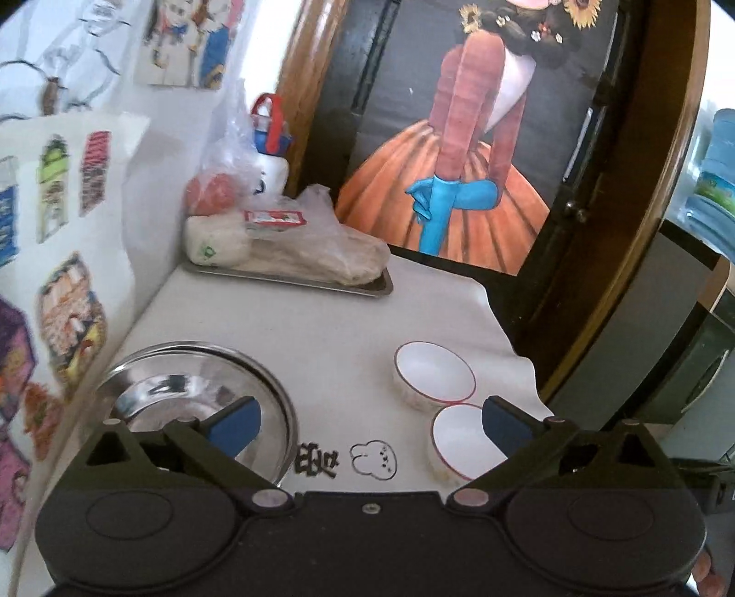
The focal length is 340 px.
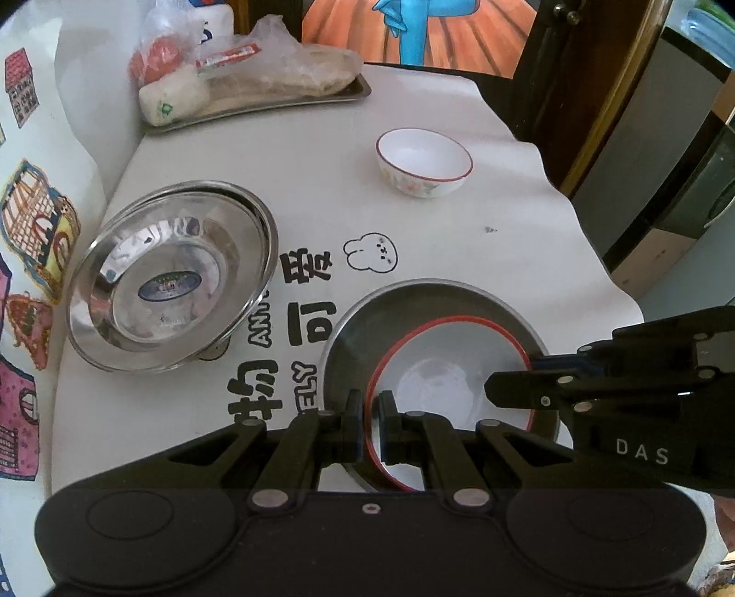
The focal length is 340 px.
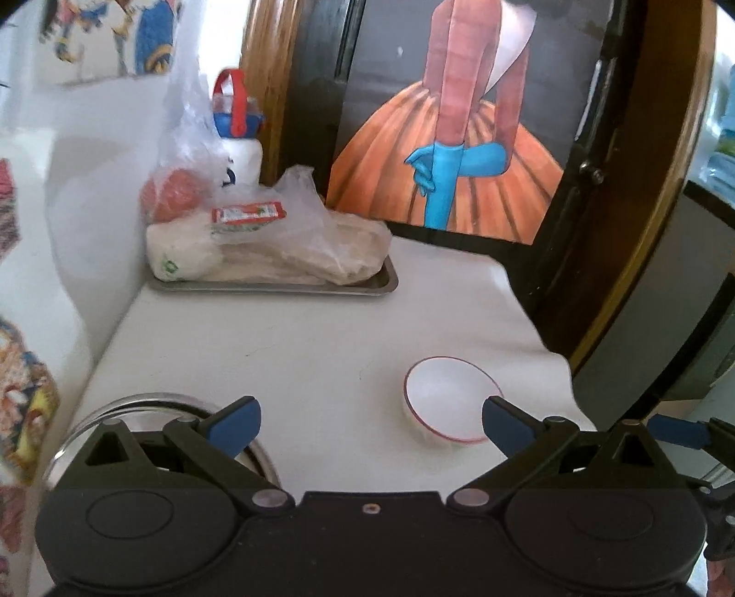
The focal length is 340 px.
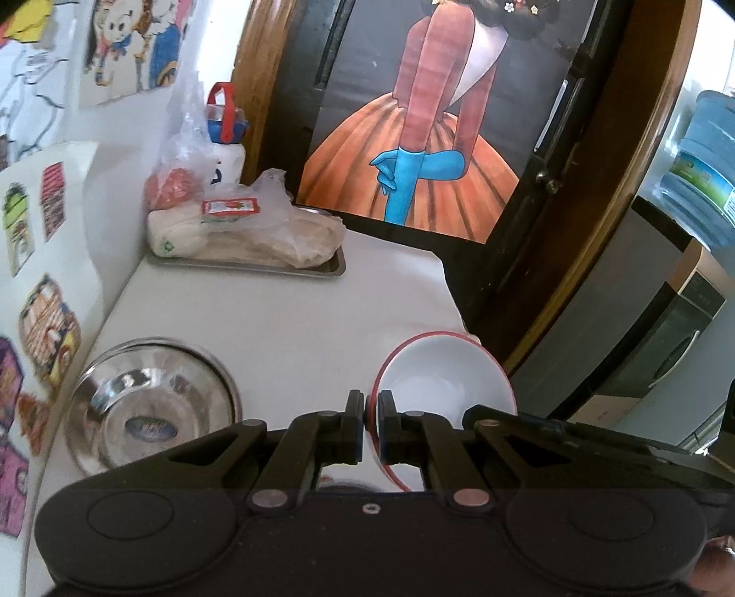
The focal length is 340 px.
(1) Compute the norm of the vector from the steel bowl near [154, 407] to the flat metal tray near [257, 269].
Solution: 9.7 in
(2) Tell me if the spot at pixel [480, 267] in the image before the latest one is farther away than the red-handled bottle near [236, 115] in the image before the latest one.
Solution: yes
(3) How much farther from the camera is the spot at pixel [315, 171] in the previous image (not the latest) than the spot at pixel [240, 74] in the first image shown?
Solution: 11.2 in
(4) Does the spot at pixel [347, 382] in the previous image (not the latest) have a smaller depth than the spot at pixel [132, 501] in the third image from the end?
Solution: no
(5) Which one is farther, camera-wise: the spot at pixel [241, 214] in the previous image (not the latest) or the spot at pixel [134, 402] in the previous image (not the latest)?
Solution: the spot at pixel [241, 214] in the previous image (not the latest)
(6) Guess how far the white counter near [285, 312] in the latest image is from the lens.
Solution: 16.7 in
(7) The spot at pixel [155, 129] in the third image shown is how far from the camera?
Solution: 11.6 in
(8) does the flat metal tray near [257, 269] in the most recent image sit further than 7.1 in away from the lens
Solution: yes
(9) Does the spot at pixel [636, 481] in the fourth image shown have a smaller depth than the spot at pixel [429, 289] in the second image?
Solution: yes
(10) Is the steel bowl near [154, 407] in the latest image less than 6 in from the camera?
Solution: no
